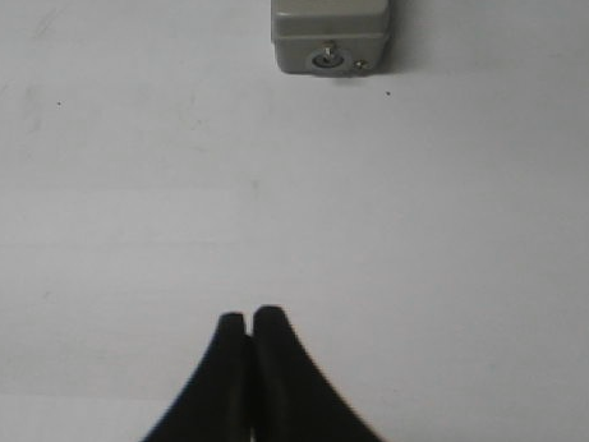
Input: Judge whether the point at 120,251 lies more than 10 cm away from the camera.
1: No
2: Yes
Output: 2
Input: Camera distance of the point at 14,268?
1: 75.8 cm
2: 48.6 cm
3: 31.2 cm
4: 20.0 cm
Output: 3
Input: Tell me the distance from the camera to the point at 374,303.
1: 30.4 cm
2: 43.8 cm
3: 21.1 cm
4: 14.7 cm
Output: 1
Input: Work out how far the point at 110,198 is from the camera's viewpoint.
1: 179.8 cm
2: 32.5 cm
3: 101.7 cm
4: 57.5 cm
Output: 2
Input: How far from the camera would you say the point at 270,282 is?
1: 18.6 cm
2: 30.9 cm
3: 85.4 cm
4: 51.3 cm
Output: 2
